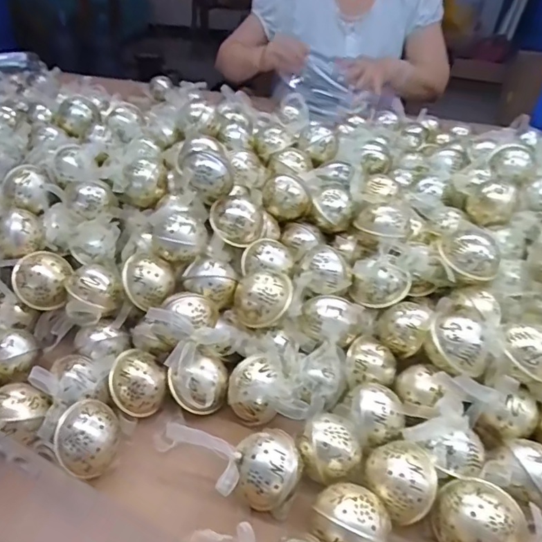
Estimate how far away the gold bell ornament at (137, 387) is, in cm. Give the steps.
Edge pixels: (137, 349), (137, 418)
Physical size ≈ 6.4 cm
Size in pixels = 418 − 349 = 69 px
Focal length ≈ 500 px
Depth = focal length × physical size ÷ size in pixels = 500 × 6.4 ÷ 69 = 46.4 cm
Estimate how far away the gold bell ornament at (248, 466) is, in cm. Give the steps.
Edge pixels: (164, 430), (298, 481)
Physical size ≈ 11.0 cm
Size in pixels = √((298 − 164)² + (481 − 430)²) = 143 px
Depth = focal length × physical size ÷ size in pixels = 500 × 11.0 ÷ 143 = 38.5 cm
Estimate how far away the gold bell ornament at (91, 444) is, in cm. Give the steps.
Edge pixels: (88, 398), (88, 480)
Physical size ≈ 6.8 cm
Size in pixels = 480 − 398 = 82 px
Depth = focal length × physical size ÷ size in pixels = 500 × 6.8 ÷ 82 = 41.5 cm
